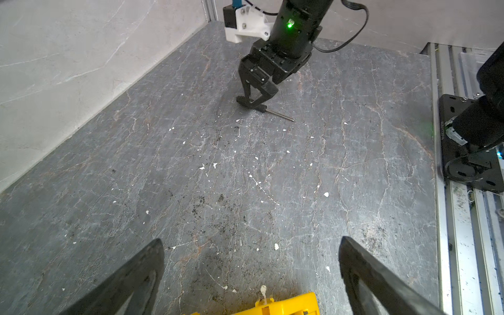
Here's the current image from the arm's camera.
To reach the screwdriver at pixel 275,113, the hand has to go right.
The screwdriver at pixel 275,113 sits 400 millimetres from the camera.
